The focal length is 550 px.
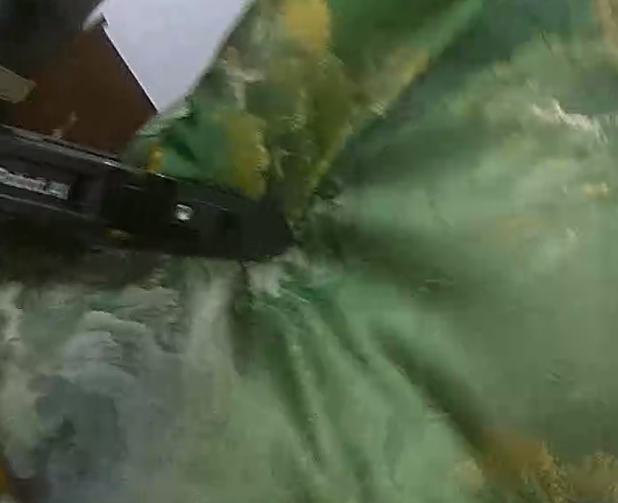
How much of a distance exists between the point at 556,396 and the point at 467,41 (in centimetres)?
11.7

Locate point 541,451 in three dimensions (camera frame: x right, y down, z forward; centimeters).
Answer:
(4.8, 4.1, 9.9)

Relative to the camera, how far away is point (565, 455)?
9.6cm

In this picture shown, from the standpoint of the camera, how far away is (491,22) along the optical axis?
160 mm

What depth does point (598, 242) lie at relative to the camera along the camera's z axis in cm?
11.4

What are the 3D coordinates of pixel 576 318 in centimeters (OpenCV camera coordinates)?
(5.8, 1.3, 10.7)

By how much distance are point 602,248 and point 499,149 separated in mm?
42

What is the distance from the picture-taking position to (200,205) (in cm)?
16.9

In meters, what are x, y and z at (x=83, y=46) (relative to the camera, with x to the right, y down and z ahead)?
(-0.446, -0.409, 0.926)

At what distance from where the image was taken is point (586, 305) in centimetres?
10.7

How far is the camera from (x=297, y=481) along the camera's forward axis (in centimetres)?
11.3

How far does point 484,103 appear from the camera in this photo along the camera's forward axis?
0.150 m

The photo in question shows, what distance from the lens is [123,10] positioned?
1.339 m

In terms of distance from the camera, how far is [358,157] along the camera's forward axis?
16.8 cm

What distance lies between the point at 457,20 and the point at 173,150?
0.345 feet

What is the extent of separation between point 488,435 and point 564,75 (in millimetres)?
106
